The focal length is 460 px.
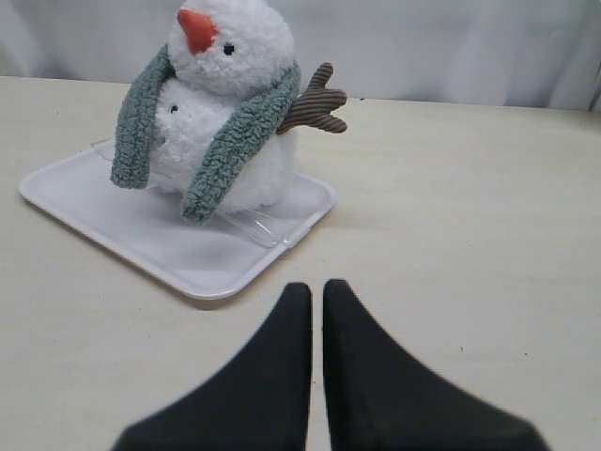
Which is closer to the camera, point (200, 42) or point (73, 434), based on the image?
point (73, 434)

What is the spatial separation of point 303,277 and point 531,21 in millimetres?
544

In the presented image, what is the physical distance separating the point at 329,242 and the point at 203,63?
19.2cm

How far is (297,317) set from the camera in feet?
0.311

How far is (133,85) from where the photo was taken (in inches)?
15.70

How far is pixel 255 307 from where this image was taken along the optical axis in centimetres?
36.0

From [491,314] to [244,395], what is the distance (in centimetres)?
35.6

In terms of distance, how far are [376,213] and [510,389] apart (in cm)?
20.7

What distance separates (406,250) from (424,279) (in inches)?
1.53

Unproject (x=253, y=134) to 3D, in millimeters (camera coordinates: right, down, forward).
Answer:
(-37, -57, 364)

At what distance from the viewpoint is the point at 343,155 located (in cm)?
57.4

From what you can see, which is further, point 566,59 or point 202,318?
point 566,59

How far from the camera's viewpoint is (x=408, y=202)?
500 mm

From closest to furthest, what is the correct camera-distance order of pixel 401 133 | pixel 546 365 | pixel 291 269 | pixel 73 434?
pixel 73 434, pixel 546 365, pixel 291 269, pixel 401 133

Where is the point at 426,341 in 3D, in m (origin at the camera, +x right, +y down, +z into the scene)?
(0.095, 0.100, 0.348)

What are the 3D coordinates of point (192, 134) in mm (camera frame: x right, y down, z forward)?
(-87, -59, 380)

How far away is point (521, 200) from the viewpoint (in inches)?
20.55

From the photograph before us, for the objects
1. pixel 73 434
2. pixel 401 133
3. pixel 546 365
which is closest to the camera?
pixel 73 434

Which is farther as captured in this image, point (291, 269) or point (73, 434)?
point (291, 269)

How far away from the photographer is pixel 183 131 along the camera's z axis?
1.256 ft

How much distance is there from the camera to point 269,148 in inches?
15.59

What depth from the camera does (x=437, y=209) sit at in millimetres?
492

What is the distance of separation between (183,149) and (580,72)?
651 millimetres
